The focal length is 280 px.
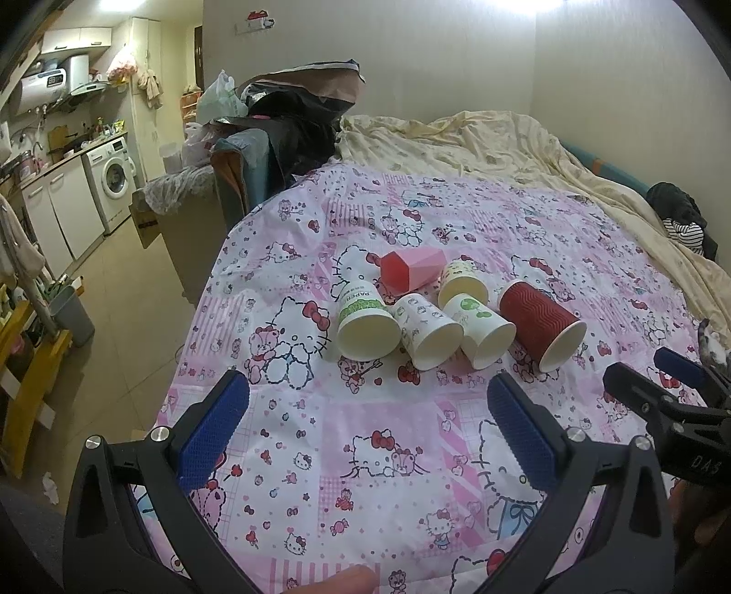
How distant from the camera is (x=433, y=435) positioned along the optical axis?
257 mm

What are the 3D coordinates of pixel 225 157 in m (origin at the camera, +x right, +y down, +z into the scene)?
(-0.264, -0.253, 0.433)

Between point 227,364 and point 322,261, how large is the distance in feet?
0.728

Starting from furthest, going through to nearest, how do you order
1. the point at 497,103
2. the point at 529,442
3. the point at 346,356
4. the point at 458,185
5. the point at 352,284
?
the point at 497,103
the point at 458,185
the point at 352,284
the point at 346,356
the point at 529,442

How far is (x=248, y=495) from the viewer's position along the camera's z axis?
0.175m

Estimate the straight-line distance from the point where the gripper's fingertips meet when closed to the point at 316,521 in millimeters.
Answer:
161

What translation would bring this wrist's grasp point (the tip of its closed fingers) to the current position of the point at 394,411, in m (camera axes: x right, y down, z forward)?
(0.028, 0.089, 0.148)

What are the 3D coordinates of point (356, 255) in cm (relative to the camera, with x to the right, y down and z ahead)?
(-1.8, -6.3, 47.3)

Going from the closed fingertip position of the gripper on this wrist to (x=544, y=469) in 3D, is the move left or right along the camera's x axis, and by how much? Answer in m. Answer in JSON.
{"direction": "right", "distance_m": 0.052}

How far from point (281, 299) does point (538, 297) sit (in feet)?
1.175

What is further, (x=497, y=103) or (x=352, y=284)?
(x=497, y=103)

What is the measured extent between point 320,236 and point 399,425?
1.252 feet

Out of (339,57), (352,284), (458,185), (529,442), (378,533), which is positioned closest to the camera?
(529,442)

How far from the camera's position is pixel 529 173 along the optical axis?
1.055m

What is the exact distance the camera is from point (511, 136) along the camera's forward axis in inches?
49.03

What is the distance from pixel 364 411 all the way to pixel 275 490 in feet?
0.409

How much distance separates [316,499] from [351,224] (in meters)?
0.488

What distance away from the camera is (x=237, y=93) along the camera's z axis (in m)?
1.002

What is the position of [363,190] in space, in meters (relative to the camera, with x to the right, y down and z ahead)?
(-0.009, -0.277, 0.724)

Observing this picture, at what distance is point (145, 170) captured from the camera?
2.004 meters

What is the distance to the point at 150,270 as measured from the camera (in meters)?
1.254

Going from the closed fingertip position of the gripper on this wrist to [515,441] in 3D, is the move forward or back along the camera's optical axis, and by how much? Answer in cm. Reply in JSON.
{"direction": "back", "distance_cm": 5.2}

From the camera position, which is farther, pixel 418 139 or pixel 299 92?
pixel 418 139

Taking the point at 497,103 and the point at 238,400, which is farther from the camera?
the point at 497,103

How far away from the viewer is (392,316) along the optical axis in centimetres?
33.2

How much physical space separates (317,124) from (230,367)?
1088mm

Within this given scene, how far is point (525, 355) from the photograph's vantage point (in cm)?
33.6
